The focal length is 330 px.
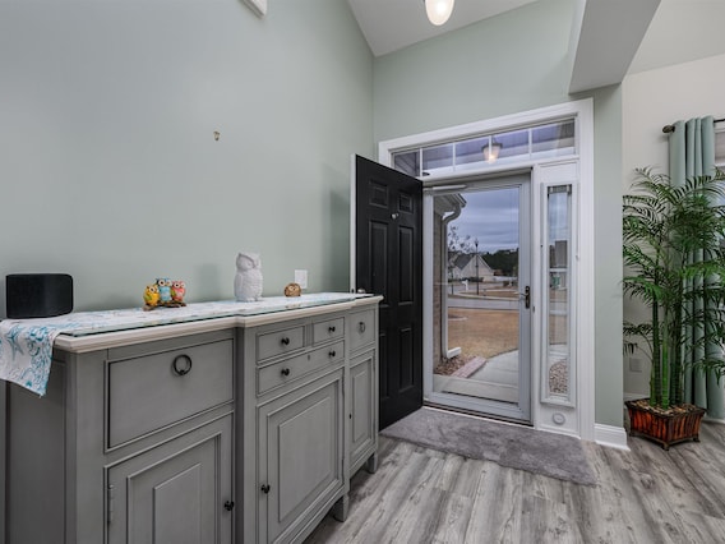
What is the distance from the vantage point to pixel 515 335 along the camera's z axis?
296 cm

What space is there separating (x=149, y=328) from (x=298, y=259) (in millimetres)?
1466

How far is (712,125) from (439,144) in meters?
2.12

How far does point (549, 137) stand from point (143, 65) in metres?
2.80

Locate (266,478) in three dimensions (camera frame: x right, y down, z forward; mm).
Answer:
(-353, 755, 1212)

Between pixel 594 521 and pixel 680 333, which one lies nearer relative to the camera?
pixel 594 521

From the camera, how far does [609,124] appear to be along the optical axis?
8.18ft

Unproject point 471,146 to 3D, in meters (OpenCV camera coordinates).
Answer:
(0.98, -1.13, 3.01)

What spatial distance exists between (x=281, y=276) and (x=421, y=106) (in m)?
2.17

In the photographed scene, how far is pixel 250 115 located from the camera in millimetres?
1905

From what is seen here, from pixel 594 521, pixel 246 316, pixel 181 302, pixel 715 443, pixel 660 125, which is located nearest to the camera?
pixel 246 316

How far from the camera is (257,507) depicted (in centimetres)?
117

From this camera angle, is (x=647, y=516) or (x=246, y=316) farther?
(x=647, y=516)

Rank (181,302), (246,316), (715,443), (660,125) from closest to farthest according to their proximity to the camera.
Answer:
(246,316) < (181,302) < (715,443) < (660,125)

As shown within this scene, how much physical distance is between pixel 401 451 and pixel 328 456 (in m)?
0.98

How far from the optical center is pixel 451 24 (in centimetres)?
298

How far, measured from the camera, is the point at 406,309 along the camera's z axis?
292 cm

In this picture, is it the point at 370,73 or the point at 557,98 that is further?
the point at 370,73

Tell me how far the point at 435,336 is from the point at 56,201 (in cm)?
292

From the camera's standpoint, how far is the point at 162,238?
1.45 m

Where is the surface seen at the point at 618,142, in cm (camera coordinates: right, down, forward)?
(187, -95, 247)

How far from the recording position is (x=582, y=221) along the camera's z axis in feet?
8.29

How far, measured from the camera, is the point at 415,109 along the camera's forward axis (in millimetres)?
3183
